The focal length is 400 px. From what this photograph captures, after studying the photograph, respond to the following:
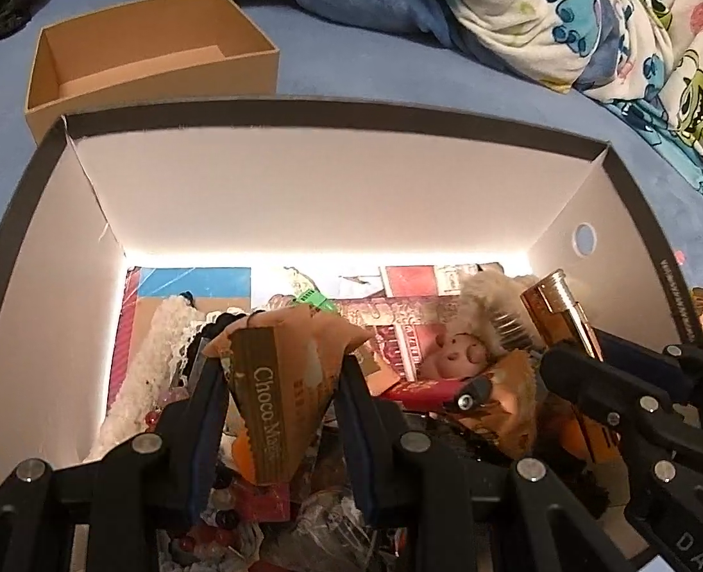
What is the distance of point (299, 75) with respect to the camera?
0.366 metres

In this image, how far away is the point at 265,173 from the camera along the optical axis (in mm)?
188

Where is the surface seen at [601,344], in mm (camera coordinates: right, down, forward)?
(97, 23, 129)

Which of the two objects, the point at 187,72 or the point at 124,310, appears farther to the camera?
the point at 187,72

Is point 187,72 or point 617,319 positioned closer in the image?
point 617,319

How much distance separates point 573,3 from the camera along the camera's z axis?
363 millimetres

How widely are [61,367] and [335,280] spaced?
16.4 cm

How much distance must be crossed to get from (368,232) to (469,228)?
0.068 m

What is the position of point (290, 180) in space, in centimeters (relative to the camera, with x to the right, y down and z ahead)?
(-3.0, -5.4, 19.4)

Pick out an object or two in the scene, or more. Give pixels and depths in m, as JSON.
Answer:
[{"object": "snack packet", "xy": [272, 408], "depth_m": 0.090}]

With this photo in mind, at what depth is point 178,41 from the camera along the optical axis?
0.338m

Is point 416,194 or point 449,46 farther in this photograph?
point 449,46

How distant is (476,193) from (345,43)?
0.318 m

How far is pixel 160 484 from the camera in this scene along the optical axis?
6.5cm

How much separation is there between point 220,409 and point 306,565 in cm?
9.3

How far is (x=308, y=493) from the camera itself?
0.147m

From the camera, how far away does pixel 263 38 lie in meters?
0.265

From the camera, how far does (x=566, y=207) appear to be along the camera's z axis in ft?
0.800
